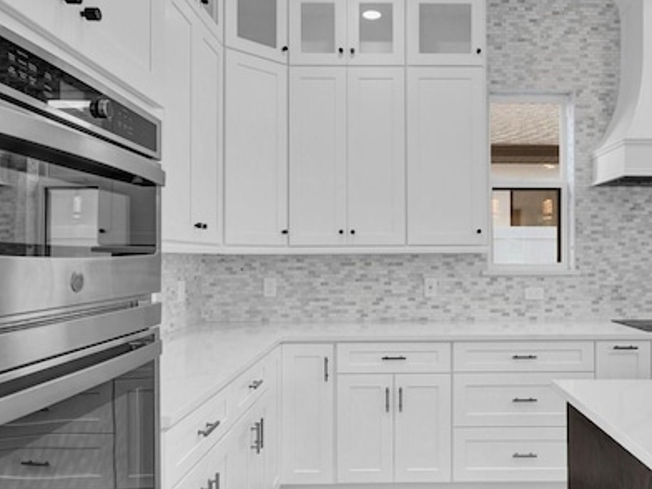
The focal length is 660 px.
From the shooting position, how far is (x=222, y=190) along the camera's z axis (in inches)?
130

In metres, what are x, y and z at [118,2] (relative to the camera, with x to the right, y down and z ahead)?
(-0.40, -0.47, 1.34)

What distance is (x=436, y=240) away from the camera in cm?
348

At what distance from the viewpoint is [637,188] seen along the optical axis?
3709mm

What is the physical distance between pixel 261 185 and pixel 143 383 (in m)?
2.13

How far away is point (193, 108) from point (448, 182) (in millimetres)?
1373

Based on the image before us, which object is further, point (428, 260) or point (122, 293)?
point (428, 260)

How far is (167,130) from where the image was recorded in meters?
2.40

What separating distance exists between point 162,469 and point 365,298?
233 cm

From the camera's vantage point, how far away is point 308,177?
354cm

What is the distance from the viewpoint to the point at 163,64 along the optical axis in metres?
1.64

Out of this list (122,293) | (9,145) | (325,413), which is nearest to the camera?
(9,145)

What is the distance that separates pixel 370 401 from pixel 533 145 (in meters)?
1.84

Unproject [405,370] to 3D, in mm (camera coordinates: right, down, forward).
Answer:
(405, 639, 3294)

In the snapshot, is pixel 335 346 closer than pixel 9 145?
No

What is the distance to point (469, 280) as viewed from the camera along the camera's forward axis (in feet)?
12.4

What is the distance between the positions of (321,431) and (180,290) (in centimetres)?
103

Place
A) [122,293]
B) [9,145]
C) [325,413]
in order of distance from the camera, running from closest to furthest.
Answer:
[9,145] → [122,293] → [325,413]

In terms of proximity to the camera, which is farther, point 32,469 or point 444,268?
point 444,268

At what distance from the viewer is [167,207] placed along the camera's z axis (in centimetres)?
244

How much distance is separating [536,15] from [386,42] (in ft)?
3.22

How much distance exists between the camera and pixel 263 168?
3.47m

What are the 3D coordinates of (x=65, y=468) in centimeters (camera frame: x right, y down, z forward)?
(-40, 35, 106)
